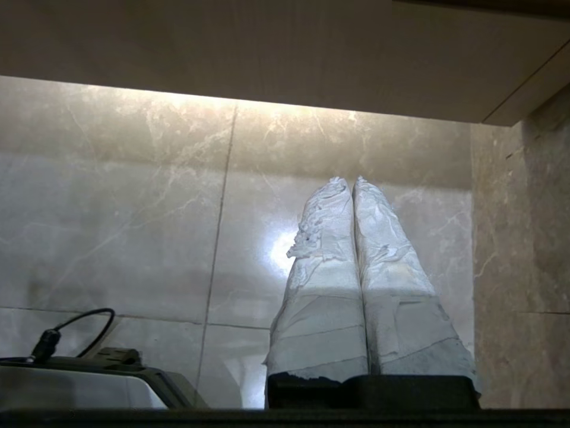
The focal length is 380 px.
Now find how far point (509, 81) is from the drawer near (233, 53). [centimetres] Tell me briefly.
Somewhere around 38.1 centimetres.
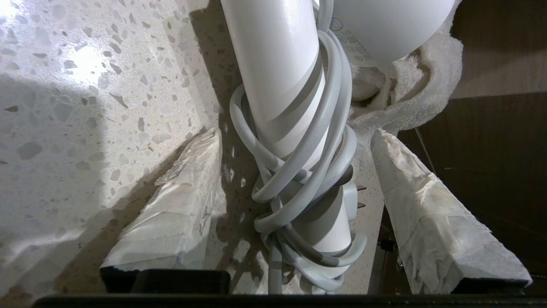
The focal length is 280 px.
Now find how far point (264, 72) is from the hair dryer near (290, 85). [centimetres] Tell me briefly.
Somewhere around 1.2 centimetres.
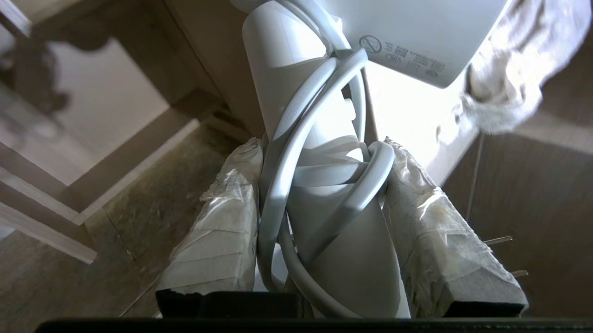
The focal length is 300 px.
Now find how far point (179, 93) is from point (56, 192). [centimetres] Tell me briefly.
Somewhere around 32.0 centimetres.
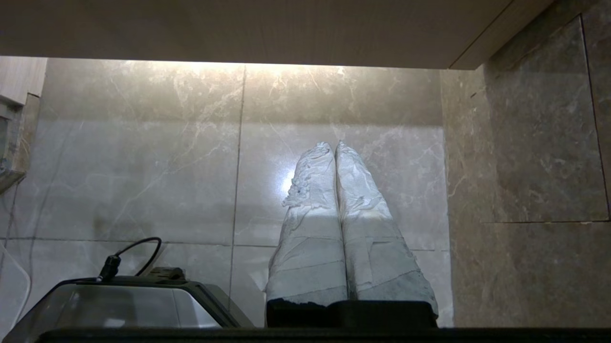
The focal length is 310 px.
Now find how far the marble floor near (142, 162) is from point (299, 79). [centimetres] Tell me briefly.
Somewhere around 45.9 centimetres.
